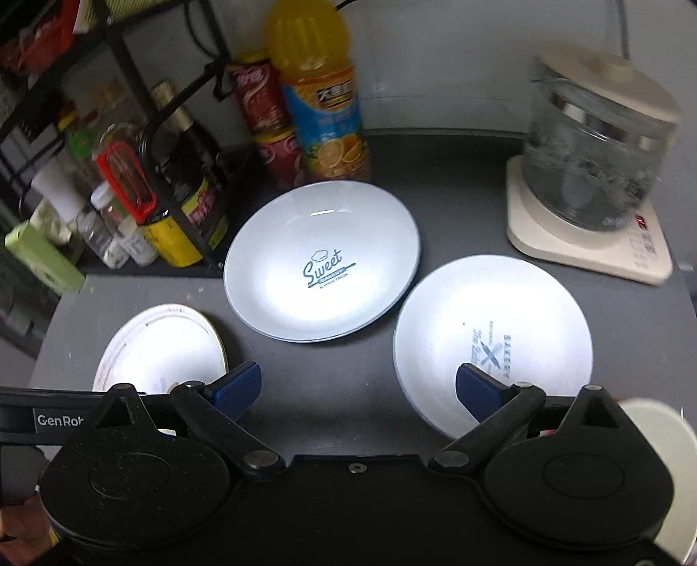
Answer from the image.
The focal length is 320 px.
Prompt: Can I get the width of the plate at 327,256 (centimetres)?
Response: Approximately 19.4 centimetres.

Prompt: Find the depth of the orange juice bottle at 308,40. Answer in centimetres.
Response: Approximately 22.7 centimetres.

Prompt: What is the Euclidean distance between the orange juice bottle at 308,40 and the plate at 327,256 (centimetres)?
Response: Roughly 22.3 centimetres.

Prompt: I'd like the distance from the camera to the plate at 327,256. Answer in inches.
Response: 13.5 inches.

